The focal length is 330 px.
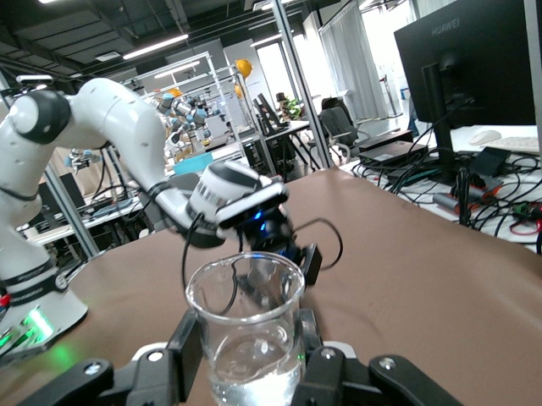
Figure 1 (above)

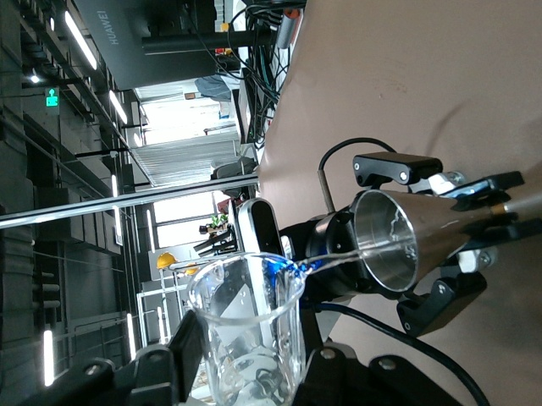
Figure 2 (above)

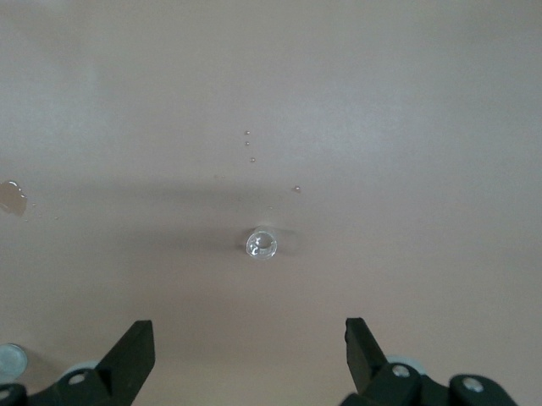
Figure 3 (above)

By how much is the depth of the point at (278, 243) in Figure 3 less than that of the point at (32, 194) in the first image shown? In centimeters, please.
18.3 cm
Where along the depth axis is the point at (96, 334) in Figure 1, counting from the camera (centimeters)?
approx. 78.8 cm
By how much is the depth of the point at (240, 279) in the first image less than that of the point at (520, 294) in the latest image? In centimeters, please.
44.6 cm
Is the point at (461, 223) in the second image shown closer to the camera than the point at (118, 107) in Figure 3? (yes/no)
yes
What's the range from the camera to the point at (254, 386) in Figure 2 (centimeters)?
approx. 14.1 cm
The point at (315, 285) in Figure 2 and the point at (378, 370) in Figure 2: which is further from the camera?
the point at (315, 285) in Figure 2
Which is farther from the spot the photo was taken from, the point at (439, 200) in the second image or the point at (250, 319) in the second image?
the point at (439, 200) in the second image
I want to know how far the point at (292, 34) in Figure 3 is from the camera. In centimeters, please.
approx. 55.8 cm
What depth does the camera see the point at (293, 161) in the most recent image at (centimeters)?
approx. 59.2 cm
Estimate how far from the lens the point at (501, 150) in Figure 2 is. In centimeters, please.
approx. 25.3 cm
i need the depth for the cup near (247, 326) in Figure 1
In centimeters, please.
approx. 13.1 cm
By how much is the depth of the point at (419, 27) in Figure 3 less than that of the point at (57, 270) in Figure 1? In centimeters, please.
31.4 cm
